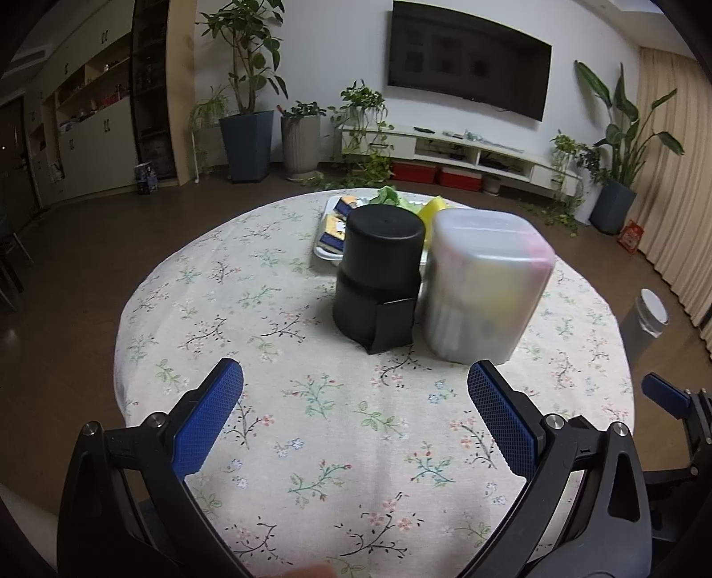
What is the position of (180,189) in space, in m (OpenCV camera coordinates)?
(-1.424, -0.784, 1.848)

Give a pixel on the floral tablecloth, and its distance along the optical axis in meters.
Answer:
[311, 400], 0.211 meters

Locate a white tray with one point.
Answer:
(322, 254)

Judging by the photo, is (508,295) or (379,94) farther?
(379,94)

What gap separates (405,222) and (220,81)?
239.7 centimetres

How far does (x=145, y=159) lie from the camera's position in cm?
177.1

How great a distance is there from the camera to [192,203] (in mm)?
1622

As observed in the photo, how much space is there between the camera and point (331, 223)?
13.22 inches

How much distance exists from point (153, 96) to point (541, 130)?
3.260 m

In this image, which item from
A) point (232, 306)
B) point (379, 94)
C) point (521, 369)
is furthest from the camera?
point (379, 94)

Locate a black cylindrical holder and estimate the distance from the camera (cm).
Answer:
(380, 276), 21.7 cm

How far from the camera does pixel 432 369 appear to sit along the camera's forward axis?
240 millimetres

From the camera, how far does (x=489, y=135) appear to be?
1778 millimetres

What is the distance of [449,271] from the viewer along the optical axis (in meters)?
0.198

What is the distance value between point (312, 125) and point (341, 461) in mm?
1880

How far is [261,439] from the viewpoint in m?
0.180

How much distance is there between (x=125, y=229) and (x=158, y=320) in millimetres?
1787

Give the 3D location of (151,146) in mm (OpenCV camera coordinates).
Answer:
(-1774, -1210, 1700)

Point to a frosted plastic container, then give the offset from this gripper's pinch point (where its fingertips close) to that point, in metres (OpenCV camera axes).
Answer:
(483,285), offset (0.097, -0.034, 0.060)

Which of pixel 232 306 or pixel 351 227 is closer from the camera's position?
pixel 351 227

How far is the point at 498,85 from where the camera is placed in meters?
1.475
